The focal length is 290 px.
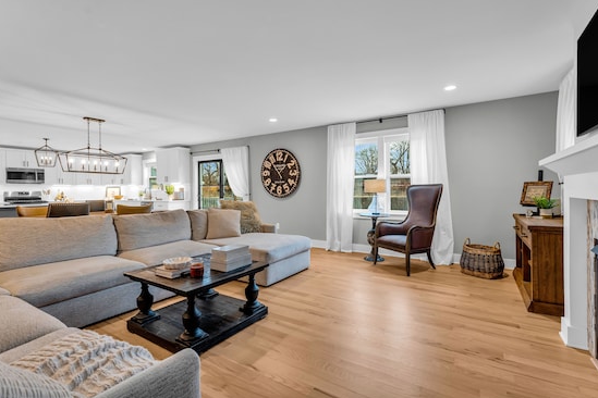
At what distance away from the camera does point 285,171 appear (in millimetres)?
5834

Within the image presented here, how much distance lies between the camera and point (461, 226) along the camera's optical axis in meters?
4.17

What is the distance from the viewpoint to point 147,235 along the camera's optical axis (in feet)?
10.9

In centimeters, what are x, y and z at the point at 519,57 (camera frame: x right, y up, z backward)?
(197, 127, -255)

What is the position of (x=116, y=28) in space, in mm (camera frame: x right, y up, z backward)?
(-1310, 1225, -2112)

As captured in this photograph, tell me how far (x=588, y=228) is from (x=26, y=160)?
32.6ft

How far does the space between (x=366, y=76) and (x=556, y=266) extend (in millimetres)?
2379

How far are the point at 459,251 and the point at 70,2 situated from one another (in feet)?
15.9

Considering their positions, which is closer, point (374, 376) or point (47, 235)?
point (374, 376)

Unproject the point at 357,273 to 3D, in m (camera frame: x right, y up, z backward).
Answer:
(0.76, -0.95, -3.79)

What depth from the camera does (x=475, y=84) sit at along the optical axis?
323 centimetres

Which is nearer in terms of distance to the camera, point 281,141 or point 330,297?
point 330,297

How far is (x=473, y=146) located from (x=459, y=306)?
2391 millimetres

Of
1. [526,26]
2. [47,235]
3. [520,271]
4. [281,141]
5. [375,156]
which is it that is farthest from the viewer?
[281,141]

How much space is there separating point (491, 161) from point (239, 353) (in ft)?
12.8

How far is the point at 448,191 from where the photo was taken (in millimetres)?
4161

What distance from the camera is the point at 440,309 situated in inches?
104

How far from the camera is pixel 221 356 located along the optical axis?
6.51 ft

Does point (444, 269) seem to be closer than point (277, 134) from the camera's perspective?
Yes

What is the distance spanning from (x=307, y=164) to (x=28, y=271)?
163 inches

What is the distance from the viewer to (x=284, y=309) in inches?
106

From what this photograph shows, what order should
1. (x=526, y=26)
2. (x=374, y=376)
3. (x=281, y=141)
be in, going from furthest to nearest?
(x=281, y=141)
(x=526, y=26)
(x=374, y=376)

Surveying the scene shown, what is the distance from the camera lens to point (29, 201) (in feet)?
23.2
